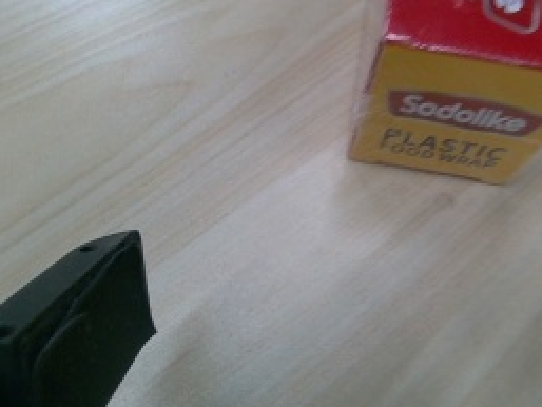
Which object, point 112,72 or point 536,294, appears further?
point 112,72

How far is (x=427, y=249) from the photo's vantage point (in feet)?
0.444

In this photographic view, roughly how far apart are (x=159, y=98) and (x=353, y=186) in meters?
0.072

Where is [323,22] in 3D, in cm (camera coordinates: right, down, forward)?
(2.0, -6.9, 17.5)

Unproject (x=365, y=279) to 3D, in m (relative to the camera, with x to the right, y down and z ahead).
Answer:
(0.028, 0.022, 0.132)

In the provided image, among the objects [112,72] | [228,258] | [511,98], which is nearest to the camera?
[511,98]

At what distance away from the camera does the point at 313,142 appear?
0.499 feet

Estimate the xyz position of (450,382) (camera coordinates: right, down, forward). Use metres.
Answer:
(0.049, 0.049, 0.119)

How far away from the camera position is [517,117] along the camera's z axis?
11.7cm

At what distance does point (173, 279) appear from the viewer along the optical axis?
133mm

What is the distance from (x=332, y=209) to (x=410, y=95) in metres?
0.042

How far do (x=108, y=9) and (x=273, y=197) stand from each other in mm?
99

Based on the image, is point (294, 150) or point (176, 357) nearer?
point (176, 357)

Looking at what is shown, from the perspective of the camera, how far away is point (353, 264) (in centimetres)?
13.4

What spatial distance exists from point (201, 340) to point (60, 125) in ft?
0.278

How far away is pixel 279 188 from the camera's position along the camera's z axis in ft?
0.475

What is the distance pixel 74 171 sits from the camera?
5.80 inches

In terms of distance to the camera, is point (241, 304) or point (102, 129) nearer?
point (241, 304)

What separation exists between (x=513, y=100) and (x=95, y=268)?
10.4 centimetres

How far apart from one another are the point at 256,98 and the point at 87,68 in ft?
0.194

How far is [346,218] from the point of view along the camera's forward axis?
0.459ft

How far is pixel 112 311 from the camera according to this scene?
0.265ft

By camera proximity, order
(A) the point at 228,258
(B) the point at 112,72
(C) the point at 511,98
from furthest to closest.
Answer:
(B) the point at 112,72 → (A) the point at 228,258 → (C) the point at 511,98
